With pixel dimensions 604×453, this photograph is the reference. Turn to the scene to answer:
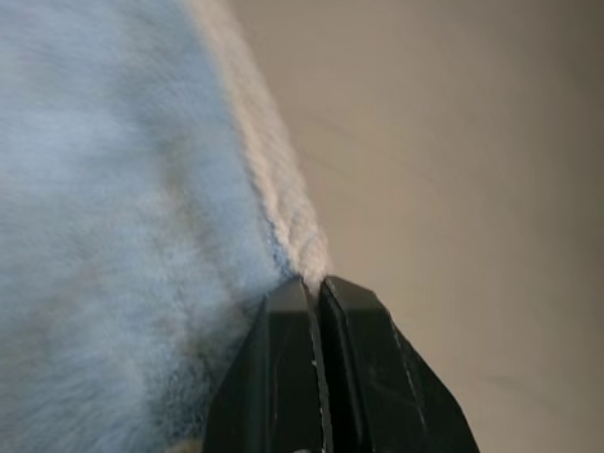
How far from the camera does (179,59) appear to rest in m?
0.116

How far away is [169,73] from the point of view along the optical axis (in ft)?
0.375

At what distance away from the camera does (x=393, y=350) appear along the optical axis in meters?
0.074

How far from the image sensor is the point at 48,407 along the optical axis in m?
0.079

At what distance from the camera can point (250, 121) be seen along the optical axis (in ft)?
0.381

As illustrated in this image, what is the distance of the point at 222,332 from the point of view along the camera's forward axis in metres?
0.092

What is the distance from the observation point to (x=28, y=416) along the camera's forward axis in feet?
0.255

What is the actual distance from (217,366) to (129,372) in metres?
0.015

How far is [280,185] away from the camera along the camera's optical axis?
0.111m

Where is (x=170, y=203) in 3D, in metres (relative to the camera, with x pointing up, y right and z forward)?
(0.005, -0.027, 0.103)

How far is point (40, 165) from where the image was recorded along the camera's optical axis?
0.101 metres

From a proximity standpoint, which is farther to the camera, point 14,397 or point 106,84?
point 106,84

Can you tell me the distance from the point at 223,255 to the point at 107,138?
0.118ft

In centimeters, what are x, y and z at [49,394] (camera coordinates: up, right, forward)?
(-2.8, -4.2, 8.0)

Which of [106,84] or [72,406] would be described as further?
[106,84]

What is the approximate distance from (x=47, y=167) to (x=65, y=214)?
1.2 cm

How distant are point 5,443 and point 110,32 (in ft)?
0.286

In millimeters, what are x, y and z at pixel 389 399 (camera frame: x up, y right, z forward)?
(-23, 11, 66)

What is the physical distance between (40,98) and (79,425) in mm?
70
